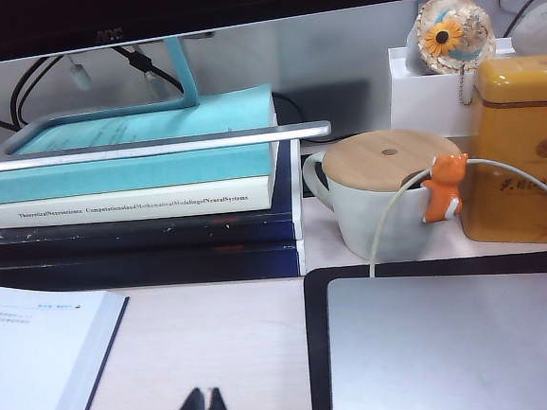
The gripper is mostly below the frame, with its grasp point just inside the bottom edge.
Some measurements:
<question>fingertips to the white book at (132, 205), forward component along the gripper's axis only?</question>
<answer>About 25.6 centimeters.</answer>
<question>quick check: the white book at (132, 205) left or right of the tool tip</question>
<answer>Left.</answer>
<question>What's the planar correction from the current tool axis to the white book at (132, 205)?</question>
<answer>9.6 centimeters to the left; 9.4 centimeters down.</answer>
